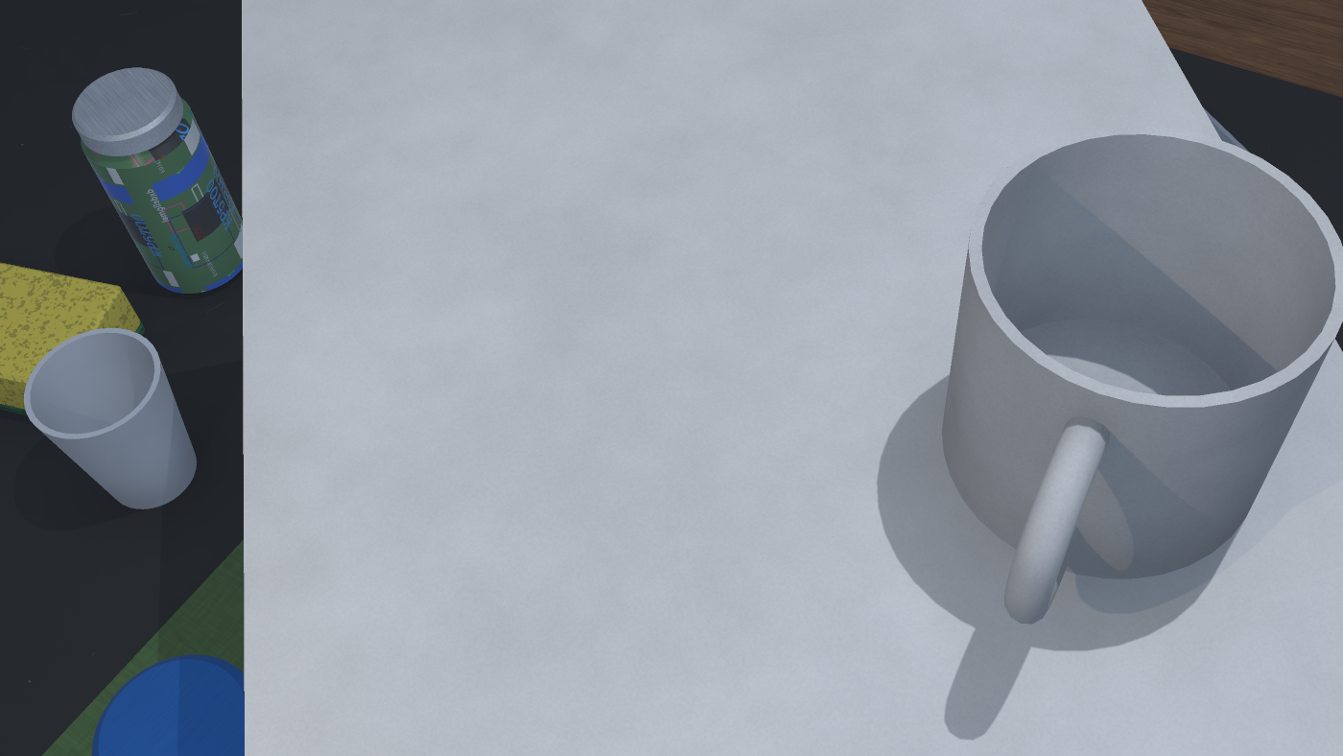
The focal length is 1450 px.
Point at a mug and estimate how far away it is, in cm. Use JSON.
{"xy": [1138, 311], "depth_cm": 40.5}
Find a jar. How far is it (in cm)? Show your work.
Pixel: (161, 178)
Endpoints: (106, 75), (222, 284)
Span in the image = √((222 - 106)² + (284 - 75)²) = 239 px
Physical span ≈ 13.5 cm
Depth = focal length × physical span / span in the image = 1450 × 13.5 / 239 = 81.9 cm
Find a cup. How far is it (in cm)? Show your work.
Pixel: (102, 396)
Endpoints: (52, 348), (193, 475)
Span in the image = √((193 - 52)² + (475 - 348)²) = 190 px
Physical span ≈ 9.7 cm
Depth = focal length × physical span / span in the image = 1450 × 9.7 / 190 = 74.0 cm
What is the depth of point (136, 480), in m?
0.744
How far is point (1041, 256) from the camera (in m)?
0.386
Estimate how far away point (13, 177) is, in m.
0.927
